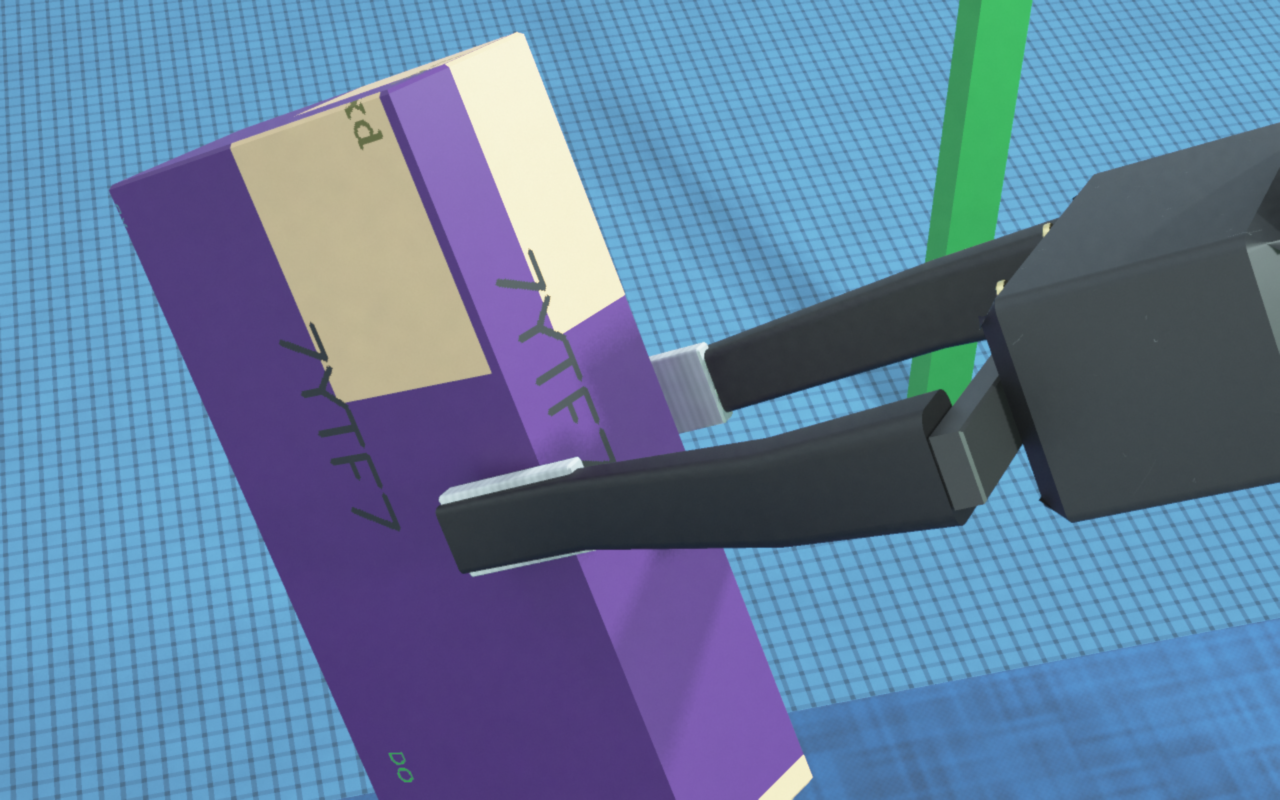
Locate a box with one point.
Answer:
(423, 368)

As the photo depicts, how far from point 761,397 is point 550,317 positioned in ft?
0.199

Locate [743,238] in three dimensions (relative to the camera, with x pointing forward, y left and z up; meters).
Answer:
(2.135, -0.106, 0.165)

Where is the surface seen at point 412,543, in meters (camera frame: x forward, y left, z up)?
(0.426, 0.046, -0.029)

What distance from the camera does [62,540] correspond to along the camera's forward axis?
1830 millimetres

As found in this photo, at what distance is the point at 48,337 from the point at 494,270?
1.717 m

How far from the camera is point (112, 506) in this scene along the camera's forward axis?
186.0cm

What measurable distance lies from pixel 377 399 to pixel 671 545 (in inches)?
3.08

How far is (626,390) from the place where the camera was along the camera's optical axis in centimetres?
41.5

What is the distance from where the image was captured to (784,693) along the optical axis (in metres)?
1.714

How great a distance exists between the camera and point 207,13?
95.38 inches

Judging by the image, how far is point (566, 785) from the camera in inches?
16.87

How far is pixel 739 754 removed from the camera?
1.399 ft

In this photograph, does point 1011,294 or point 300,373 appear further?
point 300,373

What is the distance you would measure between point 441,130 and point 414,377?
0.050m

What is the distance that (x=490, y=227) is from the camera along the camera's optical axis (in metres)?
0.393

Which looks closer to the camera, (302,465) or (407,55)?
(302,465)

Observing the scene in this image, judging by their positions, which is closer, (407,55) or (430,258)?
(430,258)
